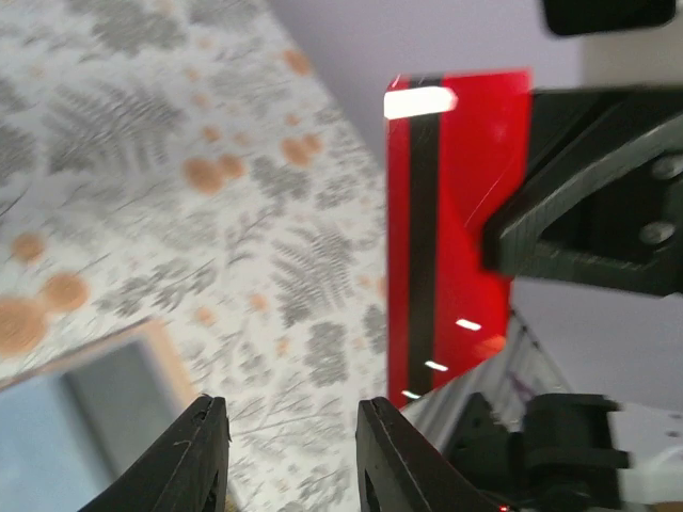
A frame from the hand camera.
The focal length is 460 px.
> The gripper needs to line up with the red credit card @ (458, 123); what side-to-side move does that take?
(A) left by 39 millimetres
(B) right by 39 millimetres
B
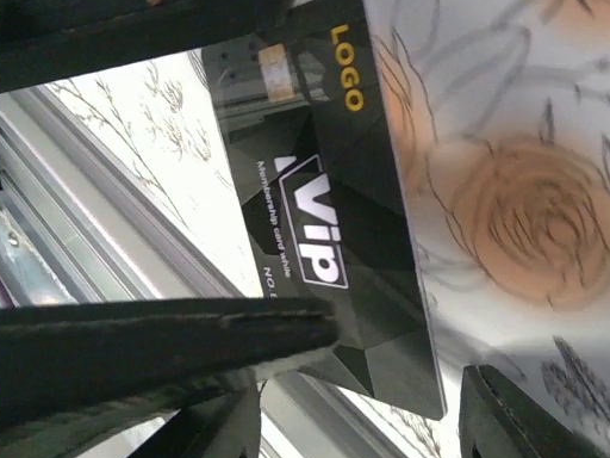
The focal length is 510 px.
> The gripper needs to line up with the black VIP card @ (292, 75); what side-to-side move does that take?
Left by 16 millimetres.
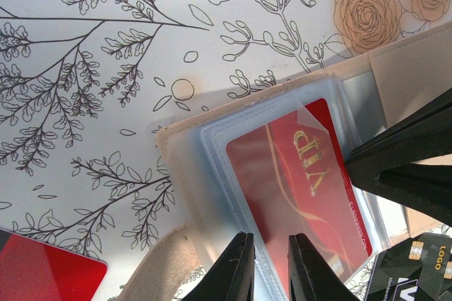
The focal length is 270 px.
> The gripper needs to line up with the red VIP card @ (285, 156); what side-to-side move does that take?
Right by 5 millimetres.
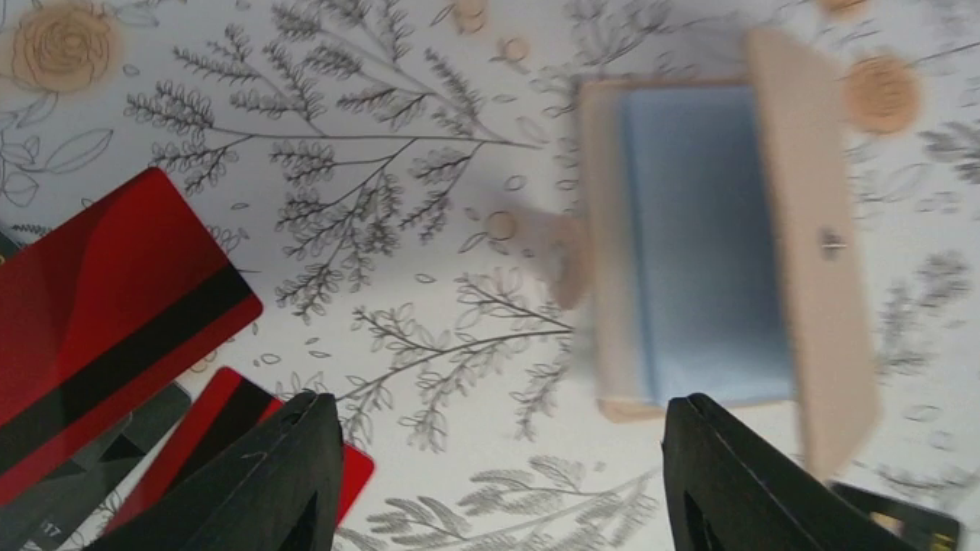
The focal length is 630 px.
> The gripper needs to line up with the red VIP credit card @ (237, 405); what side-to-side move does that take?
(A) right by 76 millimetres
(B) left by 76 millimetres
B
